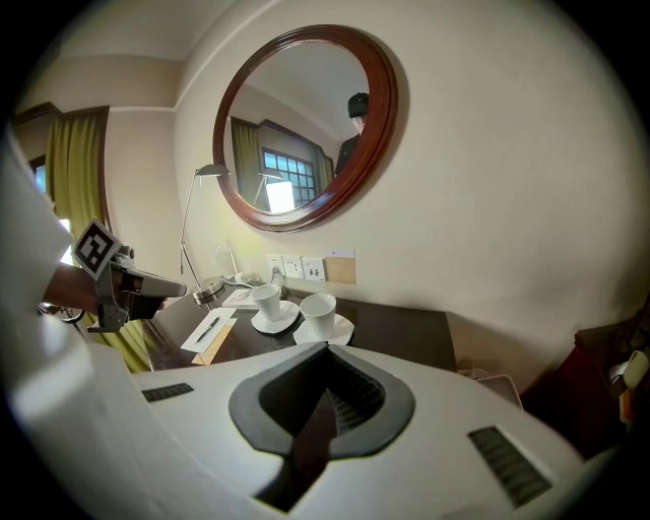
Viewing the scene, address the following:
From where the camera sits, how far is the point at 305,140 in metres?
0.378

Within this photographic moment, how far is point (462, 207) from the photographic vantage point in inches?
11.11

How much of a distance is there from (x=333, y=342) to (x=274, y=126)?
0.675 metres

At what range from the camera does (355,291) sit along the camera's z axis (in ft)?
1.653

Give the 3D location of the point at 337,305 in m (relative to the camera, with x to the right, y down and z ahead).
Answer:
(0.033, 0.141, 0.495)

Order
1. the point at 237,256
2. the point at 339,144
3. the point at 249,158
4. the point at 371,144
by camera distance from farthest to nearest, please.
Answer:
the point at 237,256 → the point at 249,158 → the point at 339,144 → the point at 371,144

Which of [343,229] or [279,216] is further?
[279,216]

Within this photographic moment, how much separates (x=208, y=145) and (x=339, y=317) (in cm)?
105.5

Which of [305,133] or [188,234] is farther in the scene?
[188,234]

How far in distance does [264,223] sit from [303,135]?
0.332 meters

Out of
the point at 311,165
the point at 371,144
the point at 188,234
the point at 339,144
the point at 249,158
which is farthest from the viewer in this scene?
the point at 188,234

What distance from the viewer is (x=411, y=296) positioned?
16.52 inches

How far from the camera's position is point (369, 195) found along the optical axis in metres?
0.377

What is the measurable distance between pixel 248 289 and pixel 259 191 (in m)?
0.407

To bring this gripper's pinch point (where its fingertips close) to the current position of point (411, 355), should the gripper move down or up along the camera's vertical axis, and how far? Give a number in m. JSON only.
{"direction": "down", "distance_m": 0.152}

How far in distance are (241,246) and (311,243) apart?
0.428 metres

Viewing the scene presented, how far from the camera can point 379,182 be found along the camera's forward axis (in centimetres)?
35.3

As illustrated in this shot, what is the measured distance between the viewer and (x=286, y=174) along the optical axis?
1.455ft

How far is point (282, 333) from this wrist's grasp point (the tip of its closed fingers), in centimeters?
34.6

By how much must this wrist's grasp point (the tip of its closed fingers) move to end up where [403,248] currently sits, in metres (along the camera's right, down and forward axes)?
(0.212, -0.092, 0.279)

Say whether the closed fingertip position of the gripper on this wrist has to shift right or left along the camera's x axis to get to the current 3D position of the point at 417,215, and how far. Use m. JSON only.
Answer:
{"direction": "right", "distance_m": 0.232}

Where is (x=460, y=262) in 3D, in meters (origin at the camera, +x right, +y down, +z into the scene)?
(0.346, 0.000, 0.325)

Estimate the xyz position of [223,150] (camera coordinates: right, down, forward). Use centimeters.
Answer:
(-48.5, -52.3, 53.8)

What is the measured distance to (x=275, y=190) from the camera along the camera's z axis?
1.588ft

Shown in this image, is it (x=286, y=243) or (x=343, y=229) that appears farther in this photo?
(x=286, y=243)

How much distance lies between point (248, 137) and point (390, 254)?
26.29 inches

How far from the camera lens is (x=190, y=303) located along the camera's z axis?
0.568 metres
